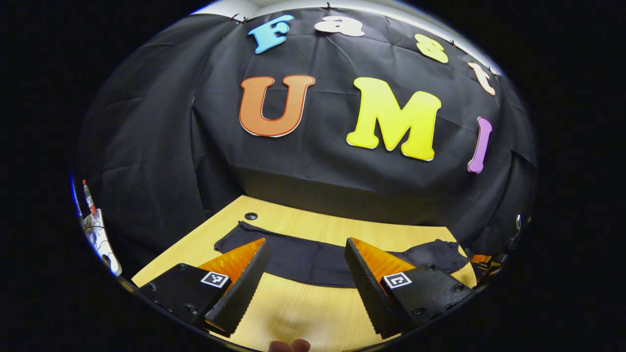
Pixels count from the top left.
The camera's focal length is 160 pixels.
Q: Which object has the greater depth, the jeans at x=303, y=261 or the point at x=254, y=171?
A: the point at x=254, y=171
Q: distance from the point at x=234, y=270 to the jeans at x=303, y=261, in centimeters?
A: 37.7 centimeters
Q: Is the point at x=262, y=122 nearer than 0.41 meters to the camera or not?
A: no
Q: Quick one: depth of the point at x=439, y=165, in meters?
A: 0.461 meters
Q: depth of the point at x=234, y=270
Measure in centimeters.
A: 8.2 centimeters
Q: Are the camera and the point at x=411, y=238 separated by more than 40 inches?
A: no
